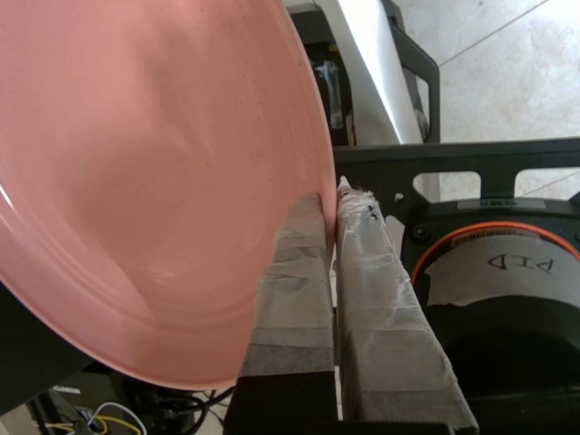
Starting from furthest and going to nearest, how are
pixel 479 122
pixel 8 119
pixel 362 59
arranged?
1. pixel 479 122
2. pixel 362 59
3. pixel 8 119

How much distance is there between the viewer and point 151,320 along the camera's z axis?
8.29 inches

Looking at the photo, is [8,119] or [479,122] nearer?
[8,119]

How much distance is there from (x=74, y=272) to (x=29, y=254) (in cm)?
2.2

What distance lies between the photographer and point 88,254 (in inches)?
8.60

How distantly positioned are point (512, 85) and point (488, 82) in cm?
4.4

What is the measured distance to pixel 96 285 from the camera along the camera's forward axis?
0.711ft

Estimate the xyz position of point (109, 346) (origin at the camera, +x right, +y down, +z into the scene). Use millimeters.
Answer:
(-86, 61, 205)

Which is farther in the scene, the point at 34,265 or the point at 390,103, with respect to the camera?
the point at 390,103

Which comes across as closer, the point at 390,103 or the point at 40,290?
the point at 40,290

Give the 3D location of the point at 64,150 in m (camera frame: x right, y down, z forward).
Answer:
(-0.106, -0.032, 0.206)

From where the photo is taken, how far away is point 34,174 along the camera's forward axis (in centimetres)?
20.7

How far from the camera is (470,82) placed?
86.1 centimetres

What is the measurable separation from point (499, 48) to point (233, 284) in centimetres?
82.8

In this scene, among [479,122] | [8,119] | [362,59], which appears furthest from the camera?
[479,122]

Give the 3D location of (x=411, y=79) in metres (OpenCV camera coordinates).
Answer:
(0.195, -0.221, 0.693)

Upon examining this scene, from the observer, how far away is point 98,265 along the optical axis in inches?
8.60

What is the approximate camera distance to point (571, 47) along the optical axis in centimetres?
78.2

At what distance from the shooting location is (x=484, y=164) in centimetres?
21.8

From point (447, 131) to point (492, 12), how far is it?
234 mm

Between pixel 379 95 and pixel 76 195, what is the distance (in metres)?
0.555

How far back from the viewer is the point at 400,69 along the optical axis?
678mm

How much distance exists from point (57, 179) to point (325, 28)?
0.570 meters
